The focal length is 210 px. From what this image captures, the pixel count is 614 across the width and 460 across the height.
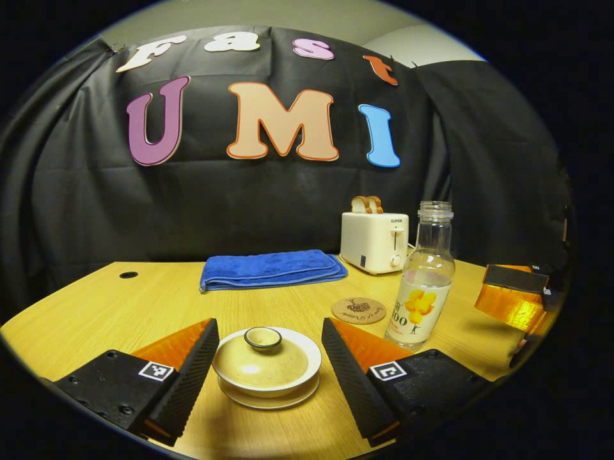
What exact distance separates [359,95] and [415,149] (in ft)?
1.034

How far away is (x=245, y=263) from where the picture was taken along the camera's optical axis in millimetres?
512

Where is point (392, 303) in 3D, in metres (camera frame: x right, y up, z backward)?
(0.156, -0.142, -0.319)

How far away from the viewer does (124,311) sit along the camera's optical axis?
21.5 cm

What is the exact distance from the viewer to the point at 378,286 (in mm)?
403

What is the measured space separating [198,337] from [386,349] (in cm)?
11.5

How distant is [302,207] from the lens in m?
0.624

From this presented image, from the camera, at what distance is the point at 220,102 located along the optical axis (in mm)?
482

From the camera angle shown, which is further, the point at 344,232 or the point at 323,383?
the point at 344,232

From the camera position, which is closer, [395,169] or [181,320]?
[181,320]

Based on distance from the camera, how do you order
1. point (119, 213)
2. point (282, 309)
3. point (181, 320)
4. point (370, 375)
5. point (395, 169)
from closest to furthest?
point (370, 375)
point (181, 320)
point (282, 309)
point (119, 213)
point (395, 169)

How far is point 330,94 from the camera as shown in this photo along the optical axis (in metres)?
0.590

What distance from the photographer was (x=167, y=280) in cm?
39.1

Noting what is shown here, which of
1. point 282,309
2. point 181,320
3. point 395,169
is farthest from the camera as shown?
point 395,169

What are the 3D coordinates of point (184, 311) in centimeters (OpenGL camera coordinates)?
(-19.7, -15.6, -27.0)

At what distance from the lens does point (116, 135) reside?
378 millimetres

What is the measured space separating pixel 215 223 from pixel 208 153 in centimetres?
24.1

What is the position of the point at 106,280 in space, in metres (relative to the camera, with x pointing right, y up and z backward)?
(-0.492, -0.147, -0.310)

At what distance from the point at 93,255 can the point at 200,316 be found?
571mm

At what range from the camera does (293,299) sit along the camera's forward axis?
0.358 metres

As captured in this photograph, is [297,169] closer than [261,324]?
No

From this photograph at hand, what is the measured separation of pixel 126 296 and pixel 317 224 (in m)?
0.568

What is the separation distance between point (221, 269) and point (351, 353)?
421mm
